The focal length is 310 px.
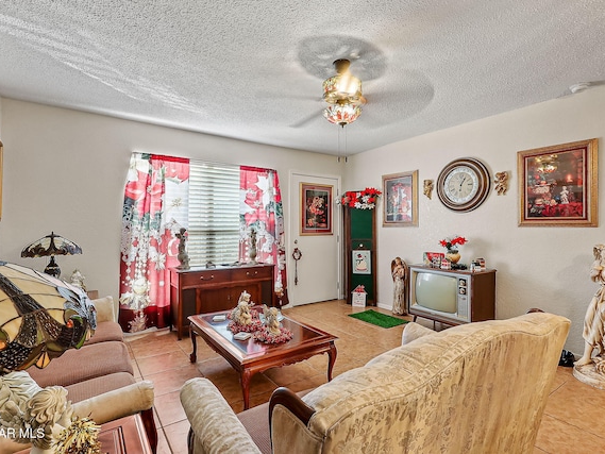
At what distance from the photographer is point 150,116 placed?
11.5 feet

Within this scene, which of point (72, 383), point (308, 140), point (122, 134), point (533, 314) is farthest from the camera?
point (308, 140)

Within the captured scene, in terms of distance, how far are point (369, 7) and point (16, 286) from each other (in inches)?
78.7

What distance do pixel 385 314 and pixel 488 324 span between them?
357 cm

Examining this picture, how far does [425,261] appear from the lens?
12.9 feet

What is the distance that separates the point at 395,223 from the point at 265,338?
119 inches

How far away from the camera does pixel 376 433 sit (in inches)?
27.4

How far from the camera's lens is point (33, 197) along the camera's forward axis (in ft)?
10.5

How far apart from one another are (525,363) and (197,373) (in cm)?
248

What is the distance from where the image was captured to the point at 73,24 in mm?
1936

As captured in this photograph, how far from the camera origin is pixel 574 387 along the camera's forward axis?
7.88 feet

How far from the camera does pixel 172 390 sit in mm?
2436

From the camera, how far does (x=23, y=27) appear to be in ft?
6.50

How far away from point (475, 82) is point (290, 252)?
130 inches

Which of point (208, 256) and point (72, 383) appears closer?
point (72, 383)

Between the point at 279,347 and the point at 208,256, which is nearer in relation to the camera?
the point at 279,347

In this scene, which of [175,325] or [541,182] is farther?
[175,325]

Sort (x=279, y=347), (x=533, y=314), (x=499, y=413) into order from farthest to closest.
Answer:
1. (x=279, y=347)
2. (x=533, y=314)
3. (x=499, y=413)

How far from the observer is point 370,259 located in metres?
4.93

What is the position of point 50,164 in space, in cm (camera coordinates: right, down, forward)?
(-260, -65, 327)

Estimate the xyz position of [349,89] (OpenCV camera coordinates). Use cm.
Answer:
(36, -106, 238)

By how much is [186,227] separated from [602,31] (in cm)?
421

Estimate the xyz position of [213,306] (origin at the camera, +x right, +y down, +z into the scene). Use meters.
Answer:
(-1.09, 0.98, 3.82)
